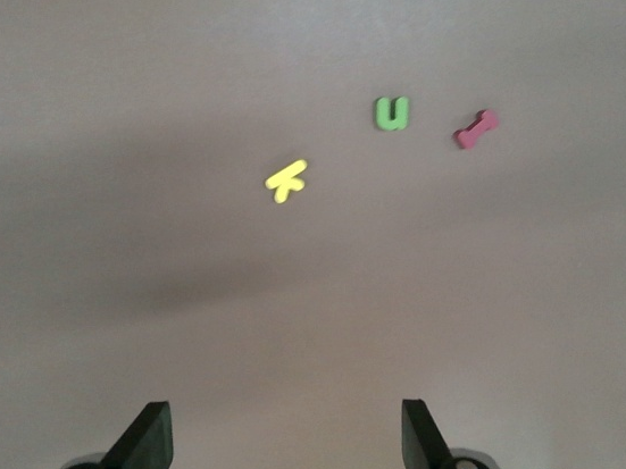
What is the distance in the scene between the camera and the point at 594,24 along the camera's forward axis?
340 millimetres

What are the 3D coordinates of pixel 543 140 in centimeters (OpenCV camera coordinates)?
(19.3, -7.9, 36.7)

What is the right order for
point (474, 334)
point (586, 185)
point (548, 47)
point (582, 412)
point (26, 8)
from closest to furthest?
point (26, 8) < point (548, 47) < point (586, 185) < point (474, 334) < point (582, 412)

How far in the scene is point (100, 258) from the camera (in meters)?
0.353

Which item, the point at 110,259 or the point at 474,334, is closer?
the point at 110,259

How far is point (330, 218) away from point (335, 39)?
13.6cm

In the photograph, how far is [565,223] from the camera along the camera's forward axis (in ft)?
1.299

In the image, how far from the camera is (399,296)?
40.0 centimetres

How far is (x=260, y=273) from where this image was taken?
0.375 m

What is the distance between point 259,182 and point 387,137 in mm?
107

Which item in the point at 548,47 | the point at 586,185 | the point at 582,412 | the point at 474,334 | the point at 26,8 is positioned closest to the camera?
the point at 26,8

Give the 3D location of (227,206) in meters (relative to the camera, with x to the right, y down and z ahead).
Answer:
(-0.068, -0.023, 0.353)

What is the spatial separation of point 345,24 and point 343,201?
0.131 meters

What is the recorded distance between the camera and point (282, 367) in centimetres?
41.0

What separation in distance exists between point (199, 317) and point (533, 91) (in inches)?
13.17

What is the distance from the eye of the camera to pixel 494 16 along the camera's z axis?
0.330 m

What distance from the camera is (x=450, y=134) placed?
1.167ft

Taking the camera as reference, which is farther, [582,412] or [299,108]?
[582,412]

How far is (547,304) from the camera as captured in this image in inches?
16.71

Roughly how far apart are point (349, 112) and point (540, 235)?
0.690 feet

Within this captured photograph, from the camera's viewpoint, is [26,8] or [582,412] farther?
[582,412]

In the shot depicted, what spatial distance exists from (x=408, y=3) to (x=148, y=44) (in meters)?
0.186

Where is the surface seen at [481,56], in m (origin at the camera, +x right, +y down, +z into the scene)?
(0.129, -0.137, 0.338)
